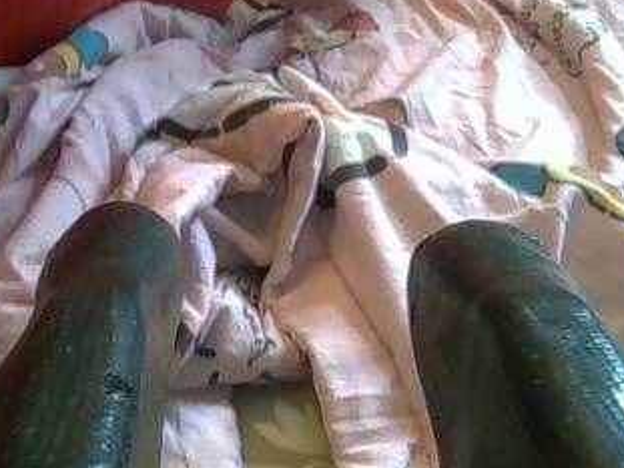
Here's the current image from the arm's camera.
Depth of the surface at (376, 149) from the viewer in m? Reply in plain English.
Its depth is about 0.433 meters.
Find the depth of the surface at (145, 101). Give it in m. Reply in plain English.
That's 0.472 meters.
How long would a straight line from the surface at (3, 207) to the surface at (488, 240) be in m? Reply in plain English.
0.326 meters
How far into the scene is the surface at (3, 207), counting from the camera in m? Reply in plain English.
Looks like 0.373 meters.
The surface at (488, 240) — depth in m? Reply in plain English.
Close to 0.093 meters.
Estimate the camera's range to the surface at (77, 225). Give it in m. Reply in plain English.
Estimated at 0.097 meters.
